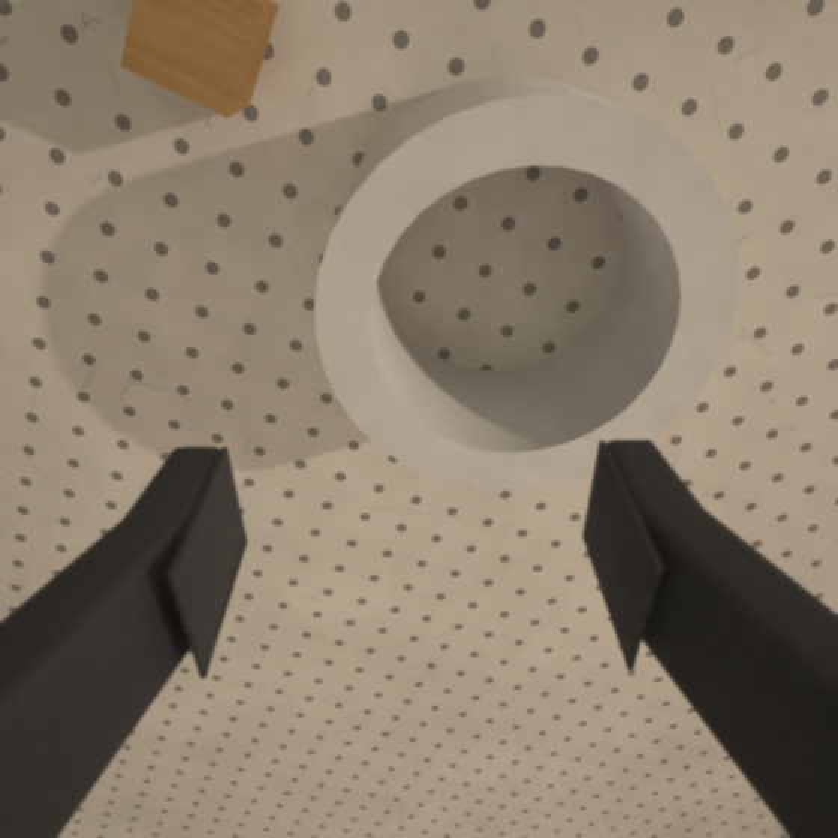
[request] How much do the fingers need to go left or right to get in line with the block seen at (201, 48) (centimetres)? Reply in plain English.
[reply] Centering the tool tip on the block seen at (201, 48) calls for a sideways translation of 4.7 centimetres left.
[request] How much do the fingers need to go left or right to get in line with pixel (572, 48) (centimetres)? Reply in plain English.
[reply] Centering the tool tip on pixel (572, 48) calls for a sideways translation of 4.3 centimetres right.
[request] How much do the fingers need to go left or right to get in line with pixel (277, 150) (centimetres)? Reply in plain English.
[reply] Centering the tool tip on pixel (277, 150) calls for a sideways translation of 3.7 centimetres left.
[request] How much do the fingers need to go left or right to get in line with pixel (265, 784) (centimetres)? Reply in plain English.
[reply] Centering the tool tip on pixel (265, 784) calls for a sideways translation of 8.7 centimetres left.
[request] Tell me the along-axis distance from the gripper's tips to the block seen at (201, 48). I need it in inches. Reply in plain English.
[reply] Counting only the direction the gripper points, the block seen at (201, 48) is ahead of the jaw tips by 3.1 inches.
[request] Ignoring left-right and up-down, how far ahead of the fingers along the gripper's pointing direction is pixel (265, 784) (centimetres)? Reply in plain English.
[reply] To be level with pixel (265, 784), the gripper must still advance 10.7 centimetres.
